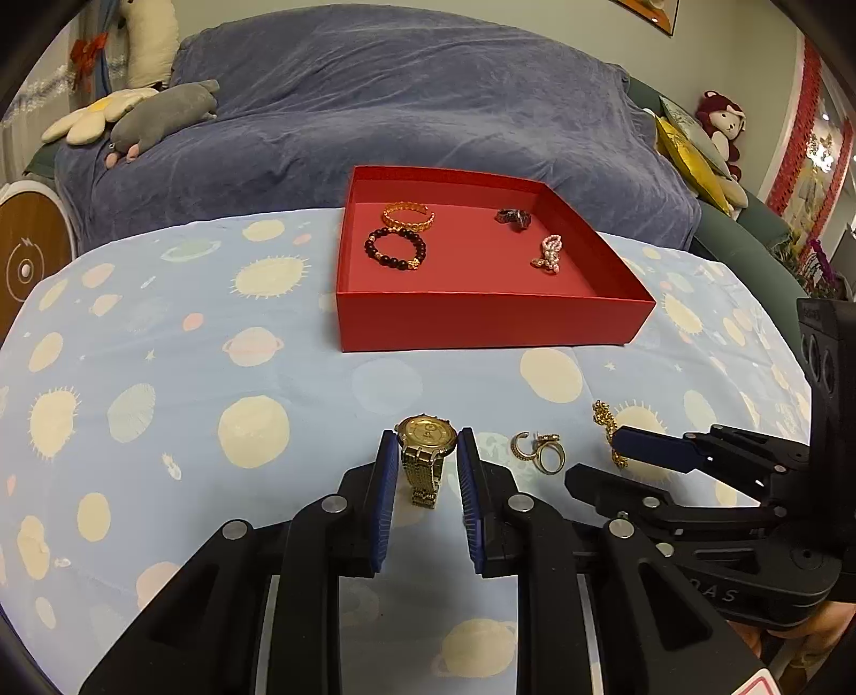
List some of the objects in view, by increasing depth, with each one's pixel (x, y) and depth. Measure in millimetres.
- black bead bracelet: [419, 244], 301 mm
- red box: [508, 262], 311 mm

